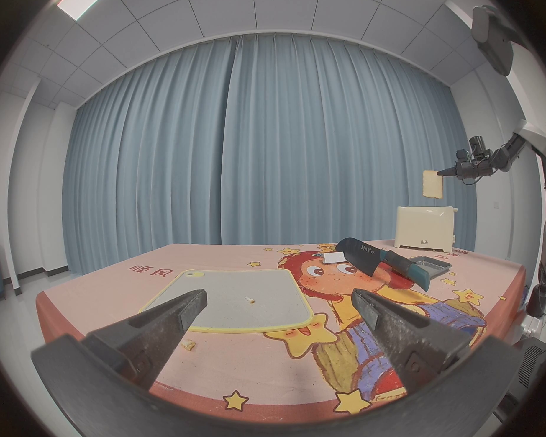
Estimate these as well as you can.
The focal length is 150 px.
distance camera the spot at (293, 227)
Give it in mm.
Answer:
1135 millimeters.
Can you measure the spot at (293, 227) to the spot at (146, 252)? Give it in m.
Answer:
1.346 meters.
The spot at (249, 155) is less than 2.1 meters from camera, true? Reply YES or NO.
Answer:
YES.
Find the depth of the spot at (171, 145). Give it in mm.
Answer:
1085 millimeters.
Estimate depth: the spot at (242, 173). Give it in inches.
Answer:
44.1 inches.
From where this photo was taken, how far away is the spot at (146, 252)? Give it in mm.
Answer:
1158 millimeters.
